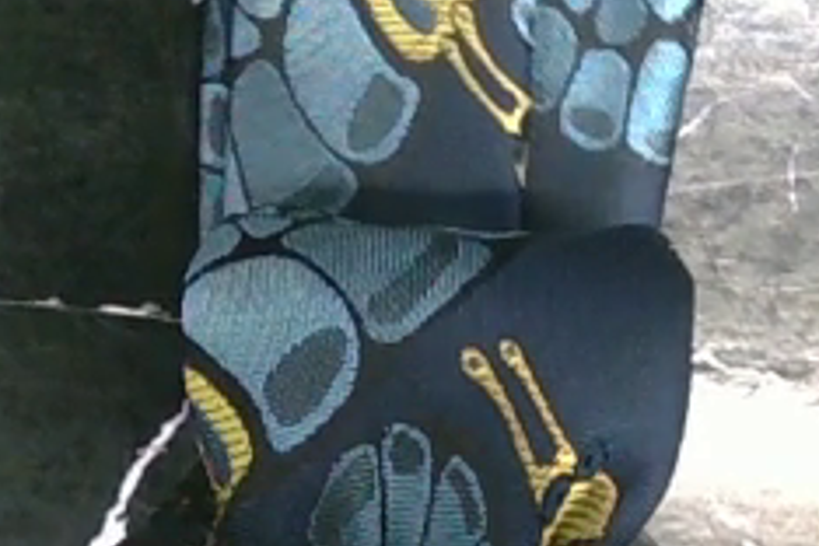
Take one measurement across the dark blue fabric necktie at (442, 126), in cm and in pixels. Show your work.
Physical size ≈ 5.0 cm
Endpoints: (202, 95), (670, 157)
Size in pixels = sqrt((670 - 202)^2 + (157 - 95)^2) = 472 px
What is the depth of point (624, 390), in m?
0.108
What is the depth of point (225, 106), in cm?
14.3
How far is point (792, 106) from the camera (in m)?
0.153
